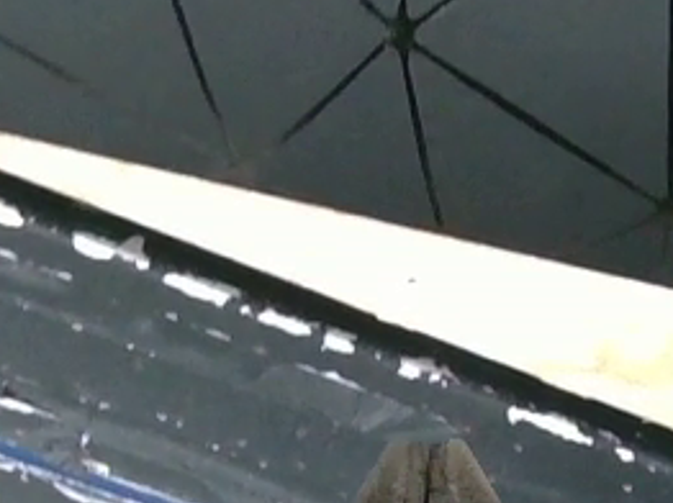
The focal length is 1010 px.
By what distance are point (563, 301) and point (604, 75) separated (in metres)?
0.069

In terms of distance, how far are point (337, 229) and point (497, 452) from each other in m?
0.056

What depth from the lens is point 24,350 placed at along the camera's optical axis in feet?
0.669

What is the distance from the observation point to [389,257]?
0.176 metres

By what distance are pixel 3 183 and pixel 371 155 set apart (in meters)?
0.085

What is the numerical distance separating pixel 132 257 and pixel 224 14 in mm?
76

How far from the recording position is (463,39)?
0.371ft

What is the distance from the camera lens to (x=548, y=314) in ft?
0.577

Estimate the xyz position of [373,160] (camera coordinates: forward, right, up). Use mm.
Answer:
(126, 5, 11)

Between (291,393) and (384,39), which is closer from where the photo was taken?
(384,39)

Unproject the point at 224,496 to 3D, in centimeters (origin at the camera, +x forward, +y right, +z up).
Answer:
(21.4, -2.4, -5.2)

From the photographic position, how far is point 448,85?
0.117 meters

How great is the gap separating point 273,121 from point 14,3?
3.2 cm

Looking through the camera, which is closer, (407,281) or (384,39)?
(384,39)

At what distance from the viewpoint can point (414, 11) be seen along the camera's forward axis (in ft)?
0.369

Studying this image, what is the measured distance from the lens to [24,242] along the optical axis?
7.42 inches

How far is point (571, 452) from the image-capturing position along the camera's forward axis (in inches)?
7.47

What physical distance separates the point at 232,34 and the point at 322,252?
65mm

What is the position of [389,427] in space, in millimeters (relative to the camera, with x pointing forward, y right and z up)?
(195, 10, -34)

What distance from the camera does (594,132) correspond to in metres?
0.116
